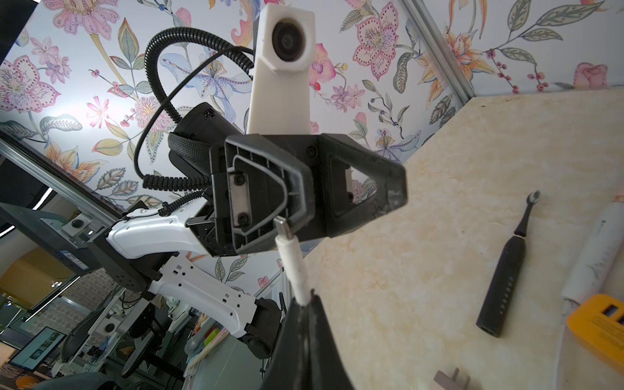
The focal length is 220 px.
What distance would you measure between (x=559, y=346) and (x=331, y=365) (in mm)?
341

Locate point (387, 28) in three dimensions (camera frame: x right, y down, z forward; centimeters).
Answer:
(23.7, -42.5, 62.5)

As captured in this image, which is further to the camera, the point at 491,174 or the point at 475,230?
the point at 491,174

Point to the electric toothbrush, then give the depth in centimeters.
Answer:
(502, 274), 29.6 centimeters

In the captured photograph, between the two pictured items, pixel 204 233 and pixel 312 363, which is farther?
pixel 204 233

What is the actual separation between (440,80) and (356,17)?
0.32m

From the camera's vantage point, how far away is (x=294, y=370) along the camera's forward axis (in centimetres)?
6.1

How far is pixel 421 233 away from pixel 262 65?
0.45 metres

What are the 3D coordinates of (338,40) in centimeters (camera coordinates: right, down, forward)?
(9.5, -39.1, 62.2)

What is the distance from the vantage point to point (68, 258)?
0.53 meters

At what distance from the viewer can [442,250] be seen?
1.324 feet

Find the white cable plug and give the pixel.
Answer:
(290, 263)

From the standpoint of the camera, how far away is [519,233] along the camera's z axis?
1.051ft

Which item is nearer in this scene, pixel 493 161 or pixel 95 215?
pixel 493 161

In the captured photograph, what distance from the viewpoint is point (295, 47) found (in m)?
0.14

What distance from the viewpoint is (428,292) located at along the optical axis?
0.37 meters

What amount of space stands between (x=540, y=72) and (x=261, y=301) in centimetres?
75.3

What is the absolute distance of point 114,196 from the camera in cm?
67.8

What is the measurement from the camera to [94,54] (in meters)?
0.57
